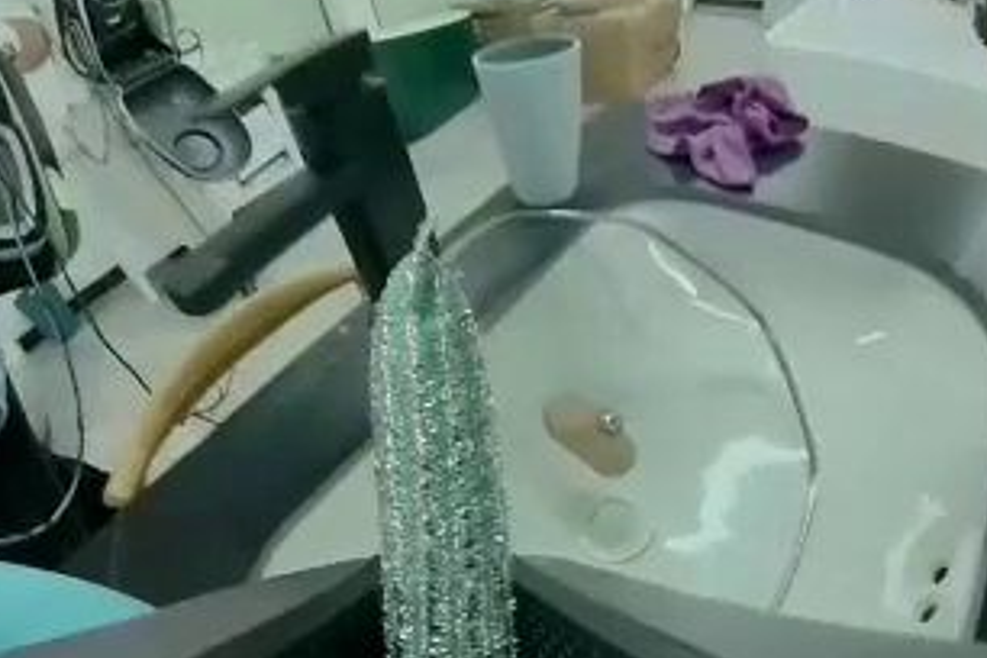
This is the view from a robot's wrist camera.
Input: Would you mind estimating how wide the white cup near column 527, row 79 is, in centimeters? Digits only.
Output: 6.6
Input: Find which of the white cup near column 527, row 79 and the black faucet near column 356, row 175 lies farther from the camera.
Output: white cup
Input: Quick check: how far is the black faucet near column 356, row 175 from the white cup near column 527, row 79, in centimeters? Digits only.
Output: 16.0
